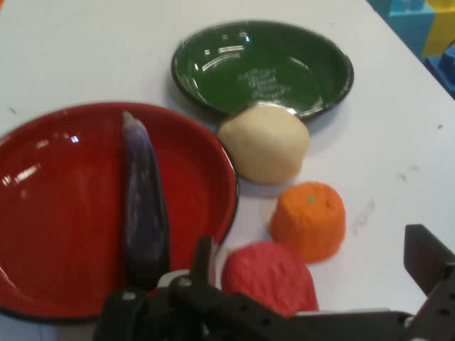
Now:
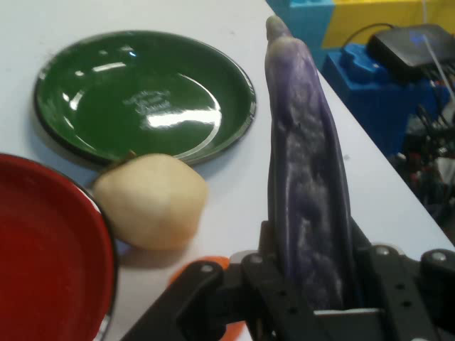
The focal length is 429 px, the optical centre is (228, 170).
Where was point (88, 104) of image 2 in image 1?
[211, 76]
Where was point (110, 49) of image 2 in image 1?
[231, 34]
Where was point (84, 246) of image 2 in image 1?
[209, 171]
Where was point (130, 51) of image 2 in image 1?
[246, 37]
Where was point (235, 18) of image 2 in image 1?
[337, 13]
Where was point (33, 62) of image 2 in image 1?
[169, 45]
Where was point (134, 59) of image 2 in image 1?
[249, 43]
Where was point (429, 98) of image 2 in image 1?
out of view
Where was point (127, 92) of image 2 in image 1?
[242, 69]
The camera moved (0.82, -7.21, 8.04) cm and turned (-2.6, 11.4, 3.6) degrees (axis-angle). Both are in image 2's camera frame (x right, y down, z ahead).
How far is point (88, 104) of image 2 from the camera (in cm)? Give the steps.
In image 1: (211, 76)
Lens distortion: small
With the camera's turn undone = (211, 76) rotated by (2.6, -11.4, -3.6) degrees = (116, 56)
Disparity in y = 56 - 104 = -48 px
Pixels from centre = 56 - 170 = -114 px
Depth = (focal length × move down - pixels from centre × move ahead) / disparity = (429 × (-7.21) - (-114) × 8.04) / (-48) = (-3093.09 - (-916.56)) / (-48) = -2176.53 / (-48) = 45.3 cm
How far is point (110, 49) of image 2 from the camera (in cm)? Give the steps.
In image 1: (231, 34)
Lens distortion: small
With the camera's turn undone = (231, 34) rotated by (2.6, -11.4, -3.6) degrees = (134, 12)
Disparity in y = 12 - 49 = -37 px
Pixels from centre = 12 - 170 = -158 px
Depth = (focal length × move down - pixels from centre × move ahead) / disparity = (429 × (-7.21) - (-158) × 8.04) / (-37) = (-3093.09 - (-1270.32)) / (-37) = -1822.77 / (-37) = 49.3 cm
